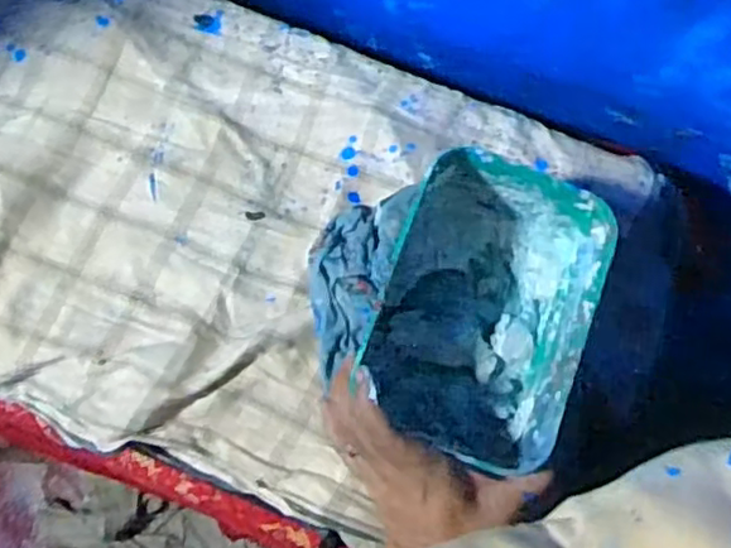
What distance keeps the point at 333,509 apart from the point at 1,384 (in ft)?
1.00

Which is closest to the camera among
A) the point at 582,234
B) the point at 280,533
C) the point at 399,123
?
the point at 582,234

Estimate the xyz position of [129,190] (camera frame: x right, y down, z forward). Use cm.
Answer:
(-20.0, -7.1, 69.7)

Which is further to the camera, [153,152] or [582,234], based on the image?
[153,152]

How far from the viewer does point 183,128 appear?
2.301 feet

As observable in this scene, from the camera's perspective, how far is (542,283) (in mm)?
624

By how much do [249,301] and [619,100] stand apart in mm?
392

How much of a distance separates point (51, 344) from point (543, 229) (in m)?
0.41

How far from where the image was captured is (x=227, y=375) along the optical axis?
25.27 inches

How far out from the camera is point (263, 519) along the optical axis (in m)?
0.77

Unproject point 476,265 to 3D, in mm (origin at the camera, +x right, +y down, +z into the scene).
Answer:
(86, -6, 628)

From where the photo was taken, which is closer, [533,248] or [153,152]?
[533,248]

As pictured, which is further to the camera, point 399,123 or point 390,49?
point 390,49

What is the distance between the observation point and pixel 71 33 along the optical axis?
2.332 feet

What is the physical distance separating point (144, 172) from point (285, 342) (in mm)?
199

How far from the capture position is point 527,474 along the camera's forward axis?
0.52 metres

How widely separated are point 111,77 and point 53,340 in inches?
8.97

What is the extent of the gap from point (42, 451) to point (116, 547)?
0.23 metres

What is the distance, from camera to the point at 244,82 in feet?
2.33

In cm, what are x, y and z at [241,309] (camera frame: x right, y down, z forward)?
(-9.9, 2.9, 65.6)

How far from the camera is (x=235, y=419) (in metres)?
0.65

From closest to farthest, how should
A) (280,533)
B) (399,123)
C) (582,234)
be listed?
(582,234), (399,123), (280,533)

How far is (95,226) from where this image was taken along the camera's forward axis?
69.3 centimetres
